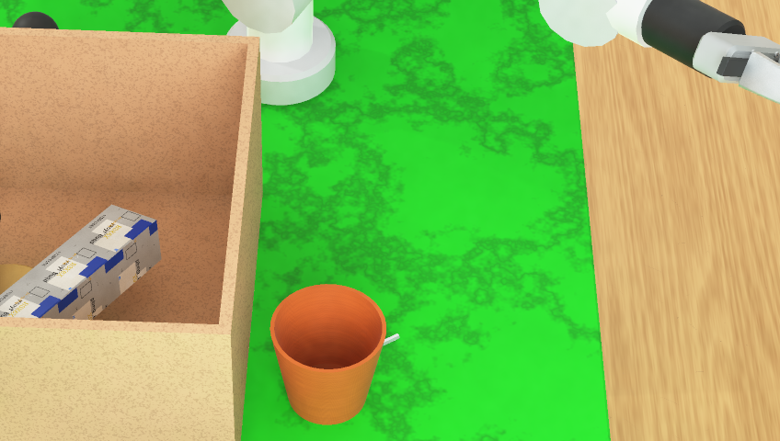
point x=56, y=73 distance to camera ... 1.51 metres
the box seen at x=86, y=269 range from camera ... 1.44 metres
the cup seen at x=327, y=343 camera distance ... 1.47 metres
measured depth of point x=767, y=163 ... 2.74 metres
